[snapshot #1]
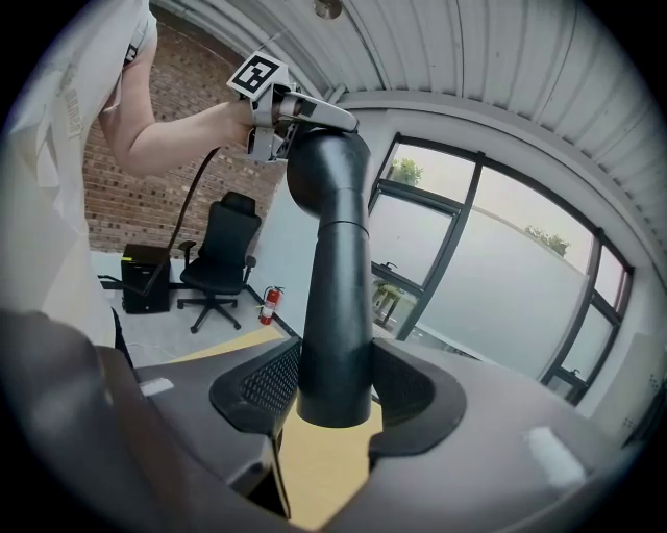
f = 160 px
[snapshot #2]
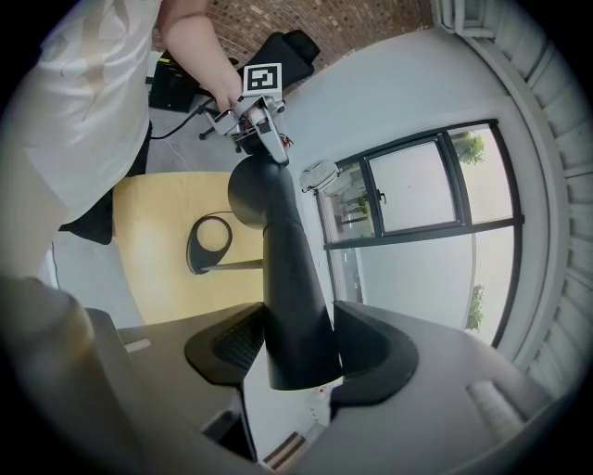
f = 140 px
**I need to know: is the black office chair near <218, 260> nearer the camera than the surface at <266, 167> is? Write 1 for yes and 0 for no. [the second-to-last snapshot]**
1

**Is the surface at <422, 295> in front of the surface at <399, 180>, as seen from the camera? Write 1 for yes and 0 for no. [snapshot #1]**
1

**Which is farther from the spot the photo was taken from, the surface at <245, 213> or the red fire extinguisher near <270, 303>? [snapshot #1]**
The red fire extinguisher near <270, 303>.

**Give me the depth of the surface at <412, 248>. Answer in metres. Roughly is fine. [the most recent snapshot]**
About 1.1 m.

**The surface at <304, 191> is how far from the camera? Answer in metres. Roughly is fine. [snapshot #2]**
About 1.5 m.

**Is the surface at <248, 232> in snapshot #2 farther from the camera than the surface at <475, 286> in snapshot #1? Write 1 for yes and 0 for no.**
0

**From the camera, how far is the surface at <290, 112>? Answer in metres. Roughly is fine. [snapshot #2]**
About 1.5 m.

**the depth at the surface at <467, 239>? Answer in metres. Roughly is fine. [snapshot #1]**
About 1.2 m.

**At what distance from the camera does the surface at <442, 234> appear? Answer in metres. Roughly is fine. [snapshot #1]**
About 1.2 m.

